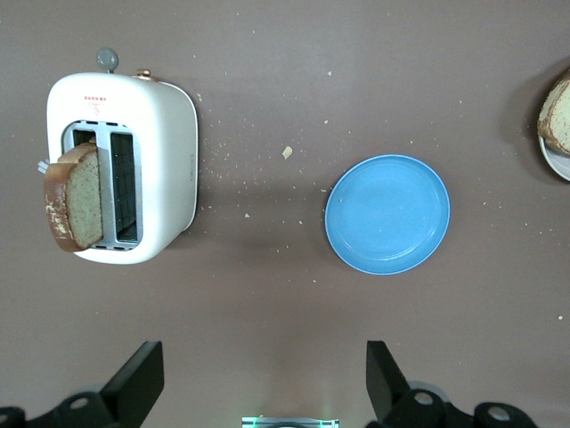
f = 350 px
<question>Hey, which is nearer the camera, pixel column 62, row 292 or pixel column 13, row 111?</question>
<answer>Pixel column 13, row 111.</answer>
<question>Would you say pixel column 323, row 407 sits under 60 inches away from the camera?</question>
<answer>Yes.</answer>
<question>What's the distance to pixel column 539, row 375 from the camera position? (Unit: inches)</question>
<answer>25.7 inches.</answer>
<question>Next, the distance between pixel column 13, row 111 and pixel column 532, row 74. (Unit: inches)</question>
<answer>31.0 inches.</answer>
